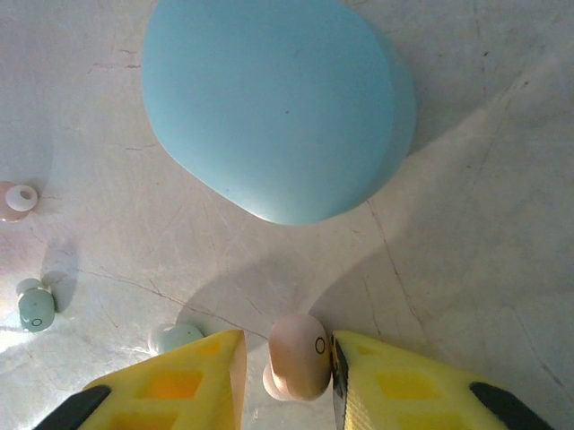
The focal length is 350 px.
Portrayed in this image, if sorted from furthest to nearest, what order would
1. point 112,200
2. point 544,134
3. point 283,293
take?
point 112,200 → point 283,293 → point 544,134

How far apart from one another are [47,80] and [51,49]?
1.3 centimetres

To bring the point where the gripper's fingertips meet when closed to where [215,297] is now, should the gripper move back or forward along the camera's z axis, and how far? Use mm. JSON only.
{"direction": "forward", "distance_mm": 23}

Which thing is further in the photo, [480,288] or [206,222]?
[206,222]

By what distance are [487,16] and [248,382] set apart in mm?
115

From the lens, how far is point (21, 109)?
16.1 centimetres

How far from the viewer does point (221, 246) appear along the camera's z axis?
0.109m

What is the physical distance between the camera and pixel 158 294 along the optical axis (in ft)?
0.434

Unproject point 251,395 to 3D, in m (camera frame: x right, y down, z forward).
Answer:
(-0.010, 0.059, 0.116)

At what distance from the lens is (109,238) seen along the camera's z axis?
142mm

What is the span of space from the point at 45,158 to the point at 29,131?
1.7 centimetres

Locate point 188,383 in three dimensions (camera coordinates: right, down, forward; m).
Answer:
(-0.019, 0.034, 0.071)

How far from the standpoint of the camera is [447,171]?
7.1 cm

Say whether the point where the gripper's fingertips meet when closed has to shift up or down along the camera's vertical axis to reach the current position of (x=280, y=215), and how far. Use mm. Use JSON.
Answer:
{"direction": "up", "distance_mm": 35}

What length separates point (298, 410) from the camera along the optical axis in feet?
0.349

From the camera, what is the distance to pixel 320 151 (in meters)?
0.058

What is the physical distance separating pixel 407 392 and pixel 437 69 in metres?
0.065

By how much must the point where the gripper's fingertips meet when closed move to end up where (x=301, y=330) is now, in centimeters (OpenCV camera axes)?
(0.3, -0.6, -0.4)

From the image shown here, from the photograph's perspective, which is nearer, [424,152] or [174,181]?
[424,152]

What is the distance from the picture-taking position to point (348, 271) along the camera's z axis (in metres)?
0.088

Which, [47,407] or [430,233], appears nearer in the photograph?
[430,233]

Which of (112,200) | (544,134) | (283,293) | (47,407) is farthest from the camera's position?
(47,407)

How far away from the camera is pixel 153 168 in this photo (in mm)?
120

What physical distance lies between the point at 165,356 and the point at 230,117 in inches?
2.02

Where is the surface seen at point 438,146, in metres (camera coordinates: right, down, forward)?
(0.032, -0.014, 0.071)

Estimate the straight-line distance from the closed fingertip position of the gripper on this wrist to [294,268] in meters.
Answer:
0.021
